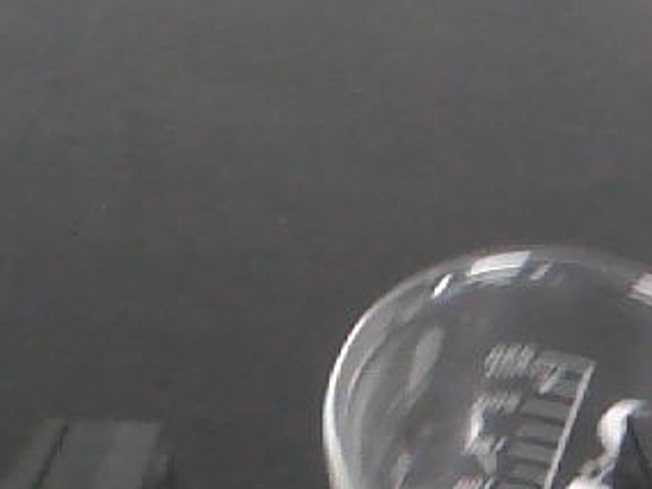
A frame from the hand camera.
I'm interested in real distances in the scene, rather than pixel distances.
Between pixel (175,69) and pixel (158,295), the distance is 0.11 meters.
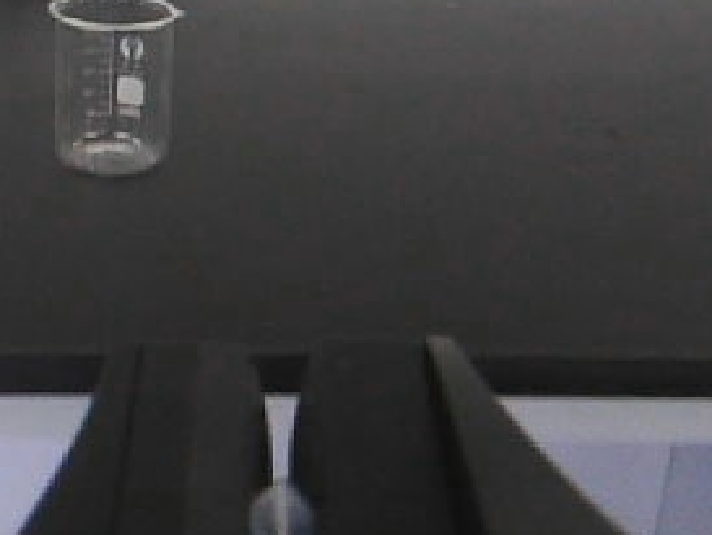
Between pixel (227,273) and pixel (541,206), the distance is 0.21 meters.
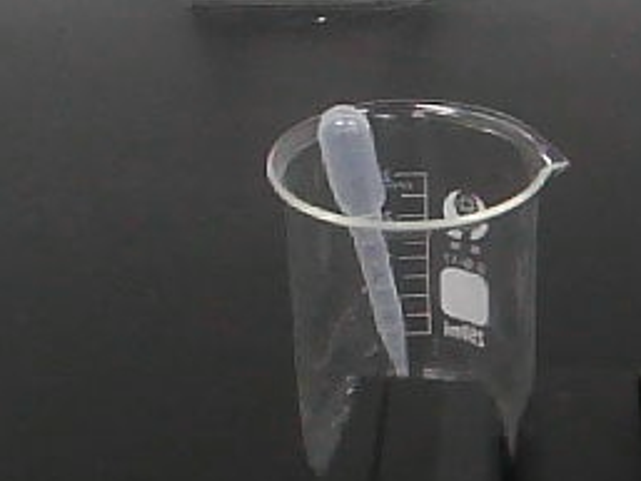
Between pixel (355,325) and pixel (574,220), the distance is 0.20 meters.
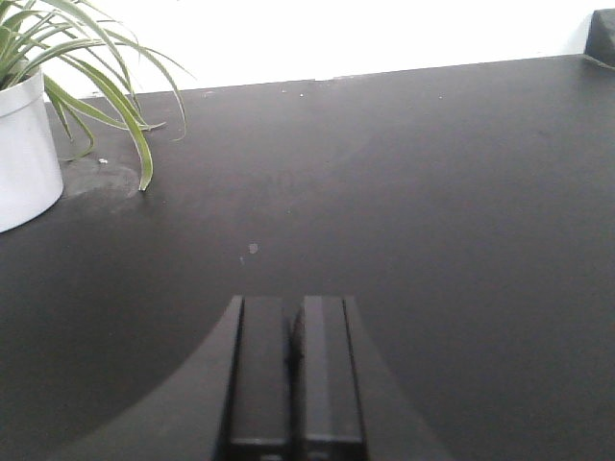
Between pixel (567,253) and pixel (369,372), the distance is 0.33 meters.
